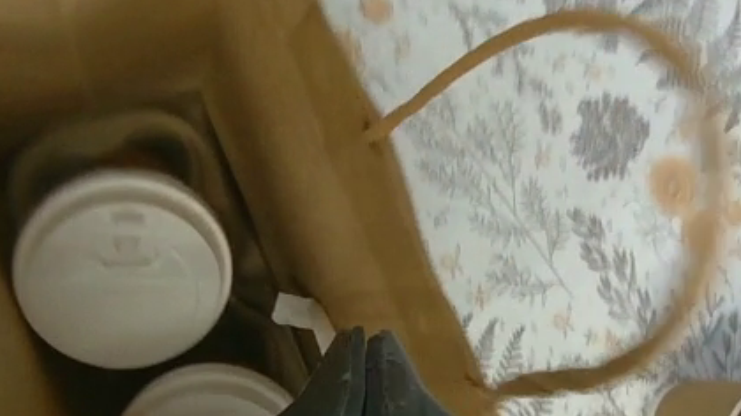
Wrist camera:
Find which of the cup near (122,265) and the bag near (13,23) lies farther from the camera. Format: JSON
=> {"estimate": "cup"}
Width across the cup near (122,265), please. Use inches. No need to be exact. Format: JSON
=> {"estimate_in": 3}
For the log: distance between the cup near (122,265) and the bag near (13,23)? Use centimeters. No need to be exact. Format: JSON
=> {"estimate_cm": 12}
